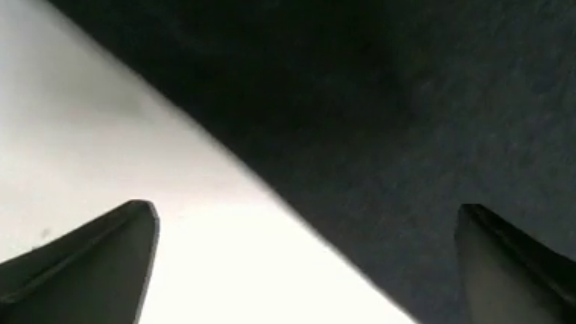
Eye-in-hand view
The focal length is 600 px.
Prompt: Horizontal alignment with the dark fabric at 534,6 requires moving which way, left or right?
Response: right

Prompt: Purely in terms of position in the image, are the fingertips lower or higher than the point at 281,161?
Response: lower

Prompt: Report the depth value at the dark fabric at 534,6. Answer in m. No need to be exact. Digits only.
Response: 0.14

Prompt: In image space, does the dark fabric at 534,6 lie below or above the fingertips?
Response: above

